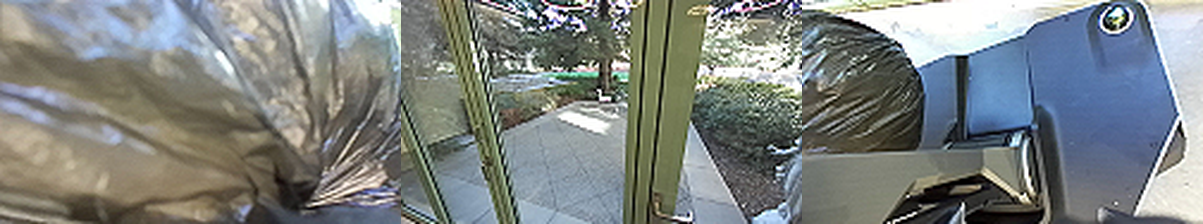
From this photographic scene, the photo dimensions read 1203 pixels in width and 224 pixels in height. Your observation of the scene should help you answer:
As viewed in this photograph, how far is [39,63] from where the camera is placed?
116 mm

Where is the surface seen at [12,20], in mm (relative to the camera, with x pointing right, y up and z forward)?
(-95, 47, 109)

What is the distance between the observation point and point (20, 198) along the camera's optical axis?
0.377 ft

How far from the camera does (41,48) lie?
116mm

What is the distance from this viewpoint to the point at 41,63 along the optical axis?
11.7 cm

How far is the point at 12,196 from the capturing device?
0.114m

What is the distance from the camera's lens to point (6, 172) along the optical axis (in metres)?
0.112

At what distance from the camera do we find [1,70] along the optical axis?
109mm

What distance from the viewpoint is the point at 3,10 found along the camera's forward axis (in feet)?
0.353

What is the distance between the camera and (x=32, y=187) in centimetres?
11.7

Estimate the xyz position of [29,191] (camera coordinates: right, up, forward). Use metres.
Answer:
(-0.092, -0.043, 0.117)

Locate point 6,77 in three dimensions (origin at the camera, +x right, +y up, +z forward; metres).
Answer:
(-0.099, 0.018, 0.110)
